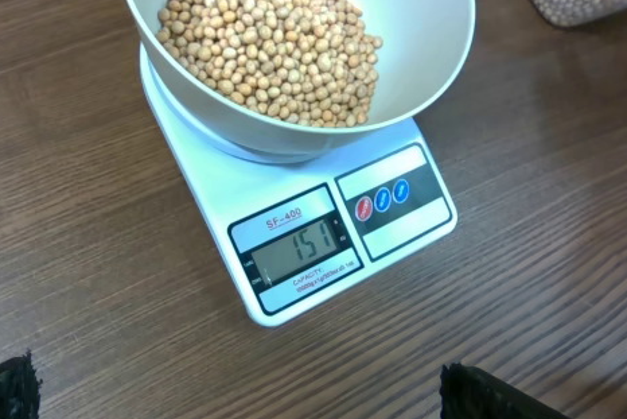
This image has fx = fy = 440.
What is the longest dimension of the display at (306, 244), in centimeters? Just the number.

4.9

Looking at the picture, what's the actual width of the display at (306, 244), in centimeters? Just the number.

2.0

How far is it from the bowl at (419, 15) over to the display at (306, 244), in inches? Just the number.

5.5

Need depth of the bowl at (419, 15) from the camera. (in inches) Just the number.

9.3

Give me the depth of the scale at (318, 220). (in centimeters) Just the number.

25.5

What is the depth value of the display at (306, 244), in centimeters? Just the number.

25.1

